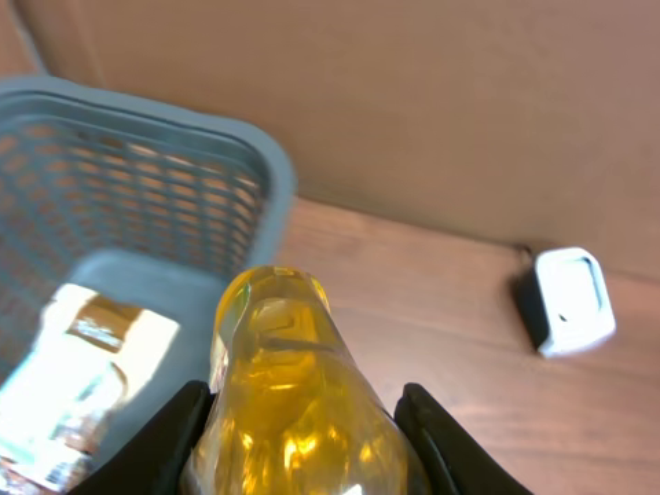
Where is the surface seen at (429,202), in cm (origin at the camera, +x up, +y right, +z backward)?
(6.7, 14.7, -67.8)

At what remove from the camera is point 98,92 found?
0.381 metres

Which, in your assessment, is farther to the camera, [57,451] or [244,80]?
[244,80]

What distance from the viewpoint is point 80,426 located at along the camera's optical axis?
1.455 ft

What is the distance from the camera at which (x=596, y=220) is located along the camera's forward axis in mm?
640

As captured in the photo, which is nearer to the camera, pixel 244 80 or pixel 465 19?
pixel 465 19

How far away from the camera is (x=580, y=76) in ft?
1.531

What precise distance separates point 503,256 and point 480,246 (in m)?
0.038

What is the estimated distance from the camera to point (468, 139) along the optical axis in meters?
0.565

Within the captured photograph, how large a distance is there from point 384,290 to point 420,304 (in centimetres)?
5.4

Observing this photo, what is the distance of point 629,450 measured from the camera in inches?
23.11

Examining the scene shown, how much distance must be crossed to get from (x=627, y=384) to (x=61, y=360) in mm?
715

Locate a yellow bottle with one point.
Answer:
(288, 360)

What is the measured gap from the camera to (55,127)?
1.329ft

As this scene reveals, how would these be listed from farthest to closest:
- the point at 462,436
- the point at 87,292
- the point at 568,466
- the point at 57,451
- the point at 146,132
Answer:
the point at 568,466
the point at 87,292
the point at 57,451
the point at 146,132
the point at 462,436

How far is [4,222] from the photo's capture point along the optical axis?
1.379 ft

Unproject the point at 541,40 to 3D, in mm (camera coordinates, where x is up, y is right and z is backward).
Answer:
(201, 204, -445)

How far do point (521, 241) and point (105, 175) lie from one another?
59.4cm
